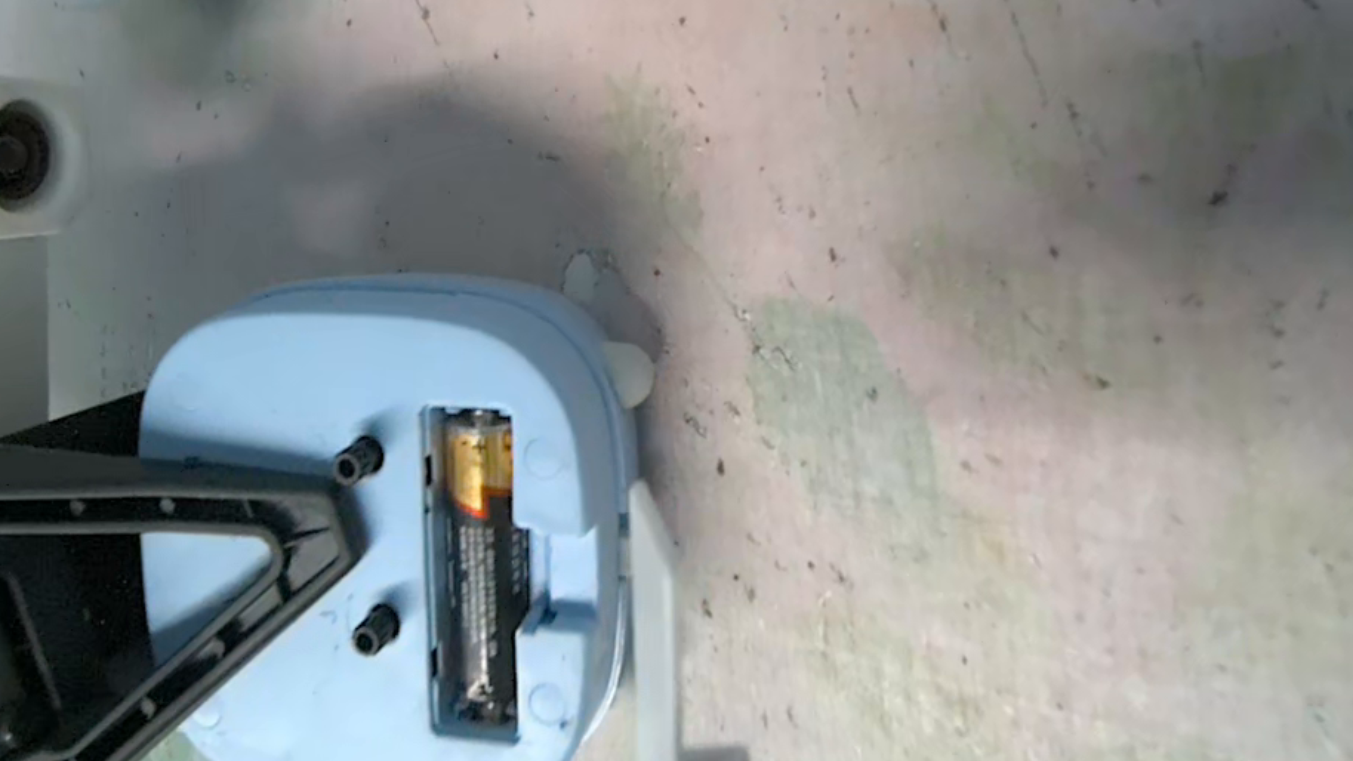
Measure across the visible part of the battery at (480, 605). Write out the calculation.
True span ≈ 5.6 cm
Edges: (473, 409), (485, 737)
Apparent span = sqrt((485 - 473)^2 + (737 - 409)^2) = 328 px
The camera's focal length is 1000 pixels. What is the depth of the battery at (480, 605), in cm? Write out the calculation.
Depth = focal length * true span / apparent span = 1000 * 5.6 / 328 = 17.1 cm
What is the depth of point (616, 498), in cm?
17.4
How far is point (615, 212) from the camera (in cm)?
20.7
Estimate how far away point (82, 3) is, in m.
0.355
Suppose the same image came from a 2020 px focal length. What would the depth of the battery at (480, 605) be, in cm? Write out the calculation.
Depth = focal length * true span / apparent span = 2020 * 5.6 / 328 = 34.5 cm
